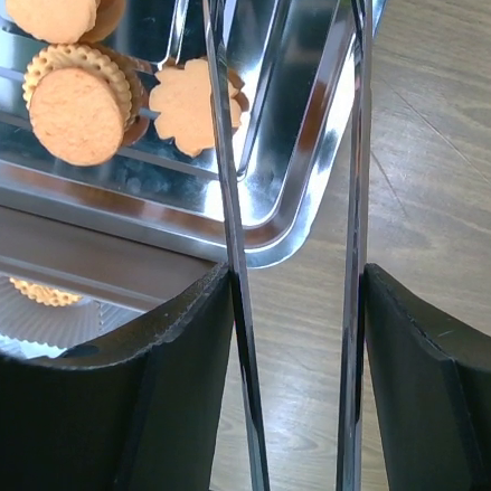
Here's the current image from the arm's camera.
**Pulling the round orange cookie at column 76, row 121 to centre it in the picture: is the trailing edge its right or left side? Format: JSON**
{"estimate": "left"}

**Suppose a hand presses on the camera-view left side of the round orange cookie and shoves it sideways; will the round orange cookie go toward the gripper or away from the gripper? Format: JSON**
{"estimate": "toward the gripper"}

